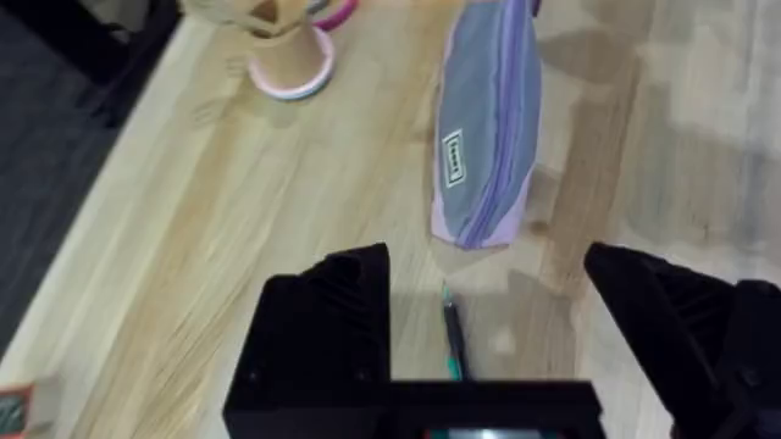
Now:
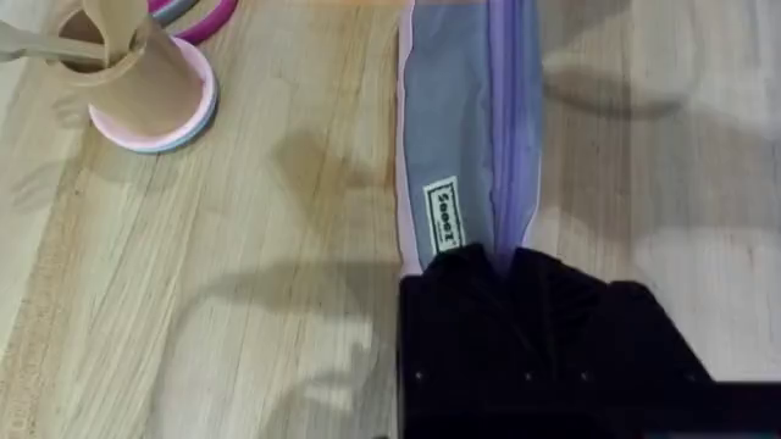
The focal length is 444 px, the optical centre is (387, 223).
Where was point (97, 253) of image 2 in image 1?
[239, 159]
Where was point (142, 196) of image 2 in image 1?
[273, 128]
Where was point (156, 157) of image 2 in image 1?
[286, 103]
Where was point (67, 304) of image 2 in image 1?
[216, 188]
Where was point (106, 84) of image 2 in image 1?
[272, 47]
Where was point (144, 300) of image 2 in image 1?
[264, 194]
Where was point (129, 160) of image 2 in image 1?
[268, 103]
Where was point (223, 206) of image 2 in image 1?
[324, 141]
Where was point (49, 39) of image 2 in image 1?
[245, 16]
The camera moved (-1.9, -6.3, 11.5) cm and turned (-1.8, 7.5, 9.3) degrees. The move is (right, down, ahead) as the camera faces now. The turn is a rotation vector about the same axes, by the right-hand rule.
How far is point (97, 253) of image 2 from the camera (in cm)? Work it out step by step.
Match in image 1: (239, 159)
Lens distortion: small
Without the rotation = (239, 159) rotated by (1.8, -7.5, -9.3) degrees = (160, 172)
Shift in y = 172 - 253 = -81 px
Pixels from centre = 172 - 223 = -51 px
Depth = (focal length × move down - pixels from centre × move ahead) / shift = (444 × (-6.3) - (-51) × 11.5) / (-81) = (-2797.2 - (-586.5)) / (-81) = -2210.7 / (-81) = 27.3 cm
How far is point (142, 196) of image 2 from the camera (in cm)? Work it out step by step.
Match in image 1: (273, 128)
Lens distortion: small
Without the rotation = (273, 128) rotated by (1.8, -7.5, -9.3) degrees = (192, 134)
Shift in y = 134 - 196 = -62 px
Pixels from centre = 134 - 223 = -89 px
Depth = (focal length × move down - pixels from centre × move ahead) / shift = (444 × (-6.3) - (-89) × 11.5) / (-62) = (-2797.2 - (-1023.5)) / (-62) = -1773.7 / (-62) = 28.6 cm
